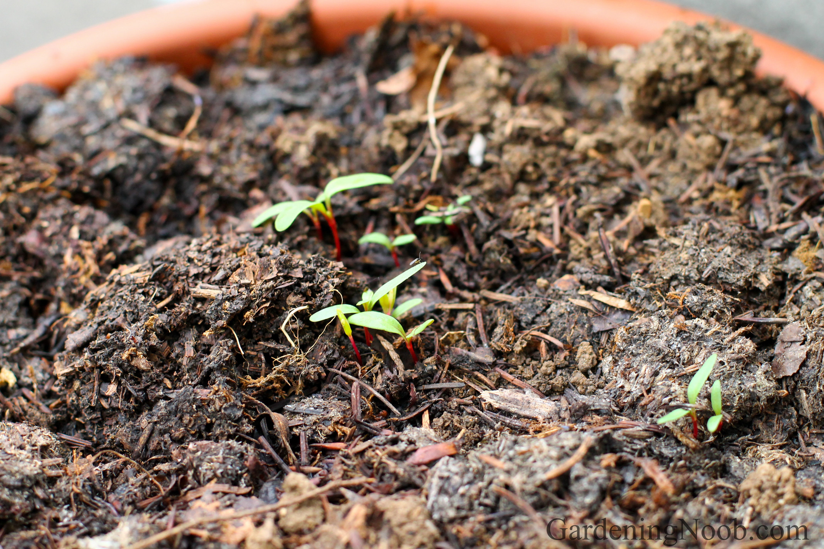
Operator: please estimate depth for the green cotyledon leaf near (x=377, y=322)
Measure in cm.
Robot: 15.9 centimeters
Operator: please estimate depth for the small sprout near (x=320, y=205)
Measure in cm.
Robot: 18.0 centimeters
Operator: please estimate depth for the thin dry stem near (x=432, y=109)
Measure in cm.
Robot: 21.9 centimeters
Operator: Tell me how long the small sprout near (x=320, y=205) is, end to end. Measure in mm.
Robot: 38 millimeters
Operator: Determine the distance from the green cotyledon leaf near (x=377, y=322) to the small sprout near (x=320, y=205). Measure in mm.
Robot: 40 millimeters
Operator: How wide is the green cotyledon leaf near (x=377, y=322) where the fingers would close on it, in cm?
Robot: 0.4 centimeters
